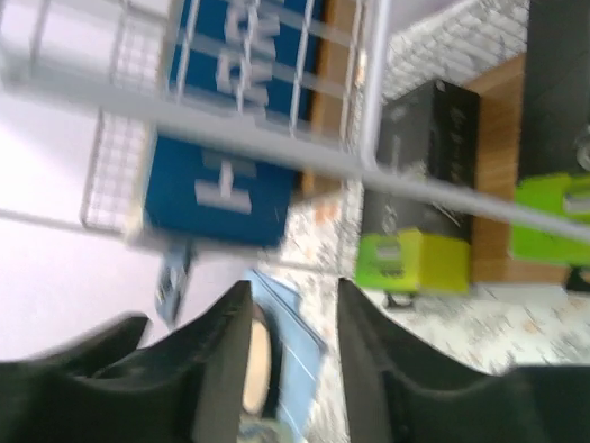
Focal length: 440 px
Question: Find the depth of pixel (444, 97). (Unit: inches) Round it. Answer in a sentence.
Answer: From the viewpoint of this photo, pixel (444, 97) is 15 inches away.

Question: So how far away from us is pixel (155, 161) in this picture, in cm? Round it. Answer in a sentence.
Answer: The depth of pixel (155, 161) is 9 centimeters.

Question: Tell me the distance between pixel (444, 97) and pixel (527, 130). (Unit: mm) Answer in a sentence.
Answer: The Euclidean distance from pixel (444, 97) to pixel (527, 130) measures 112 millimeters.

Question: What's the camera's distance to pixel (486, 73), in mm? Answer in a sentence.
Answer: Pixel (486, 73) lies at roughly 396 millimeters from the camera.

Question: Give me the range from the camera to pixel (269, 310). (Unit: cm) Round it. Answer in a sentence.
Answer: Along the camera's viewing axis, pixel (269, 310) is 79 centimeters out.

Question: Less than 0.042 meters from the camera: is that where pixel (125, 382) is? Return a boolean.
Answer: False

